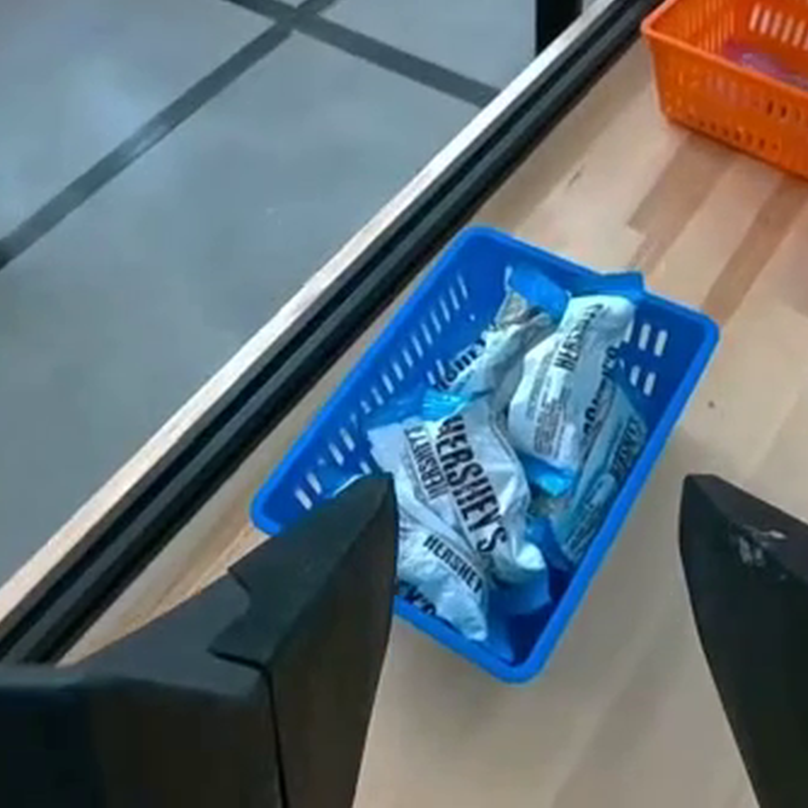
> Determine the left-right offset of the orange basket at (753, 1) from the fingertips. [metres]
right 0.149 m
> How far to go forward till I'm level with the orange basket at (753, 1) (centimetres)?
40.3 cm
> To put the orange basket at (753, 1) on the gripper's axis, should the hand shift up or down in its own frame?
up
